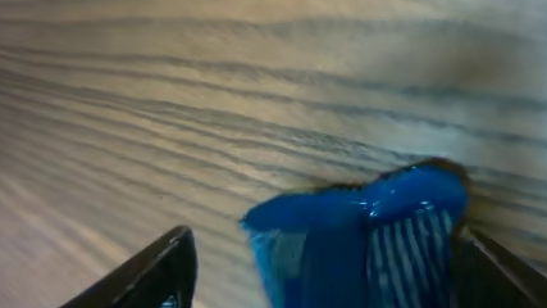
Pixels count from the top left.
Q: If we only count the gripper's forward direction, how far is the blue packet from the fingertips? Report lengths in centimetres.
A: 1.2 cm.
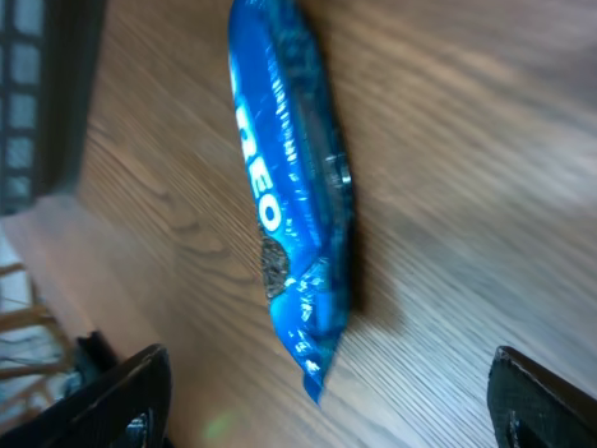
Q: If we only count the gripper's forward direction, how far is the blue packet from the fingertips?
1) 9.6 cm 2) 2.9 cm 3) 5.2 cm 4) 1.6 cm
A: 1)
